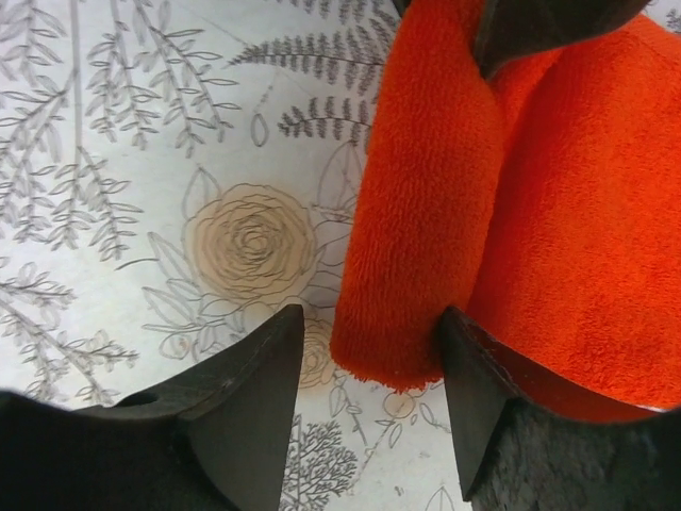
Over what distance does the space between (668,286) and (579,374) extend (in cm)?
4.8

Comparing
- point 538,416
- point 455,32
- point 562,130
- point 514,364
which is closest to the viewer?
point 538,416

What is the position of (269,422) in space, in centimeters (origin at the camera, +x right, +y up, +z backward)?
(-1.5, -3.7, -10.2)

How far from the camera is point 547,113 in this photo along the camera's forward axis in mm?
139

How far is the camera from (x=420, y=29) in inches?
4.67

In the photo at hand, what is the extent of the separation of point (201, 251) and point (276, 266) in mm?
23

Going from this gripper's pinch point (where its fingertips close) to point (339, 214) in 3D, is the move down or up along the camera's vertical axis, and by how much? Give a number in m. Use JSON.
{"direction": "up", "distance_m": 0.032}

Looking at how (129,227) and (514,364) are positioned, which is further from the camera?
(129,227)

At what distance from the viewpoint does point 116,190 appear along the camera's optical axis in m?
0.138

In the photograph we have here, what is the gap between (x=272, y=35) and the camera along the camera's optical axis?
13.6 cm

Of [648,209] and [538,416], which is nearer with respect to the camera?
[538,416]

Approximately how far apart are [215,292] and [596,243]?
12.7 centimetres

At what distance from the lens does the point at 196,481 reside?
6.2 cm

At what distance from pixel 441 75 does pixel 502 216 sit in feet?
0.166

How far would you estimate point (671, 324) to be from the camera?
0.161m

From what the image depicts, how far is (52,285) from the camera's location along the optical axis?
0.141 m

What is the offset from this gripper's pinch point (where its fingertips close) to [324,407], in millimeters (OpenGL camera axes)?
(-15, -36, -18)

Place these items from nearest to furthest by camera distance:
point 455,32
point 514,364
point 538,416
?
point 538,416
point 514,364
point 455,32

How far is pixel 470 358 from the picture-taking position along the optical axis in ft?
0.316

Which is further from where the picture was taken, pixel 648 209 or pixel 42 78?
pixel 648 209

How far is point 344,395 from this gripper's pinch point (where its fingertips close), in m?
0.037

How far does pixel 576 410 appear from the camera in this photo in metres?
0.064

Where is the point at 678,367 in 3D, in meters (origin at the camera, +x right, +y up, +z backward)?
(0.126, -0.042, -0.161)

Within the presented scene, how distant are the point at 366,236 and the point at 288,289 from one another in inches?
1.54

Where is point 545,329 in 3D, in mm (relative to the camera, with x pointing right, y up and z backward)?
(69, -25, -150)

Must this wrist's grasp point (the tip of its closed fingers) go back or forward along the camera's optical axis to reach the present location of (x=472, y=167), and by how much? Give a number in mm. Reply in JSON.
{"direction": "back", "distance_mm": 24}

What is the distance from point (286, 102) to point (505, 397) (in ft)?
0.346
